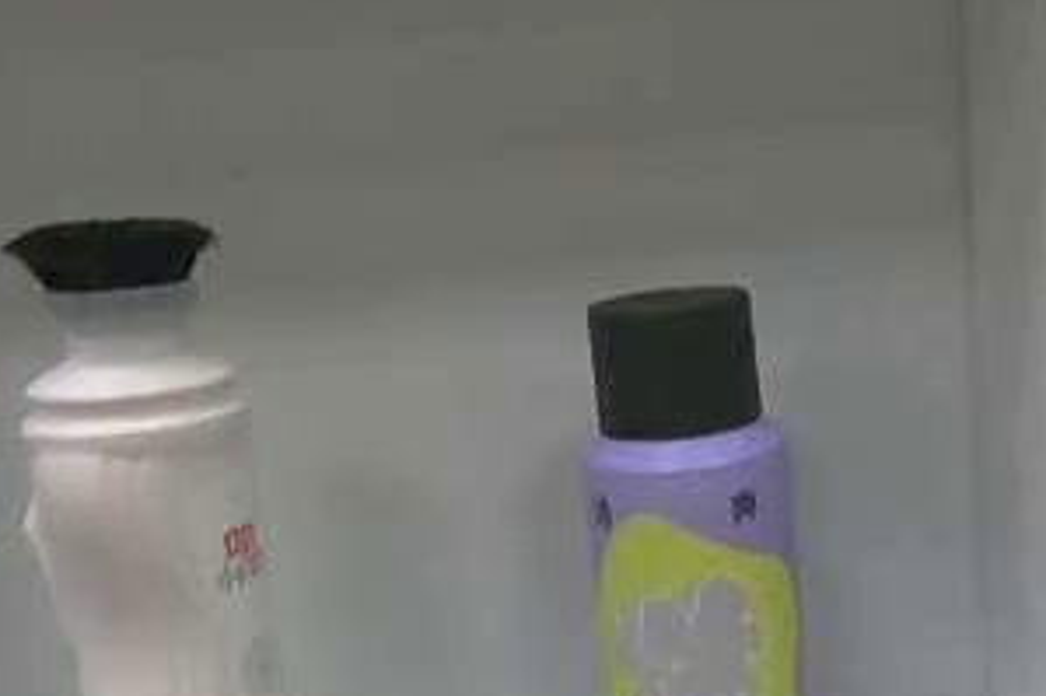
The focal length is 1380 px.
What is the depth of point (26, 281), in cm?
33.0
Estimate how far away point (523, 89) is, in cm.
32.4
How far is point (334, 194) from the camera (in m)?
0.328
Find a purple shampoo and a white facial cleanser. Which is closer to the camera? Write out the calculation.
Purple shampoo: pixel (697, 582), depth ≈ 28.2 cm
White facial cleanser: pixel (166, 564), depth ≈ 25.0 cm
Depths: 25.0 < 28.2
Answer: white facial cleanser
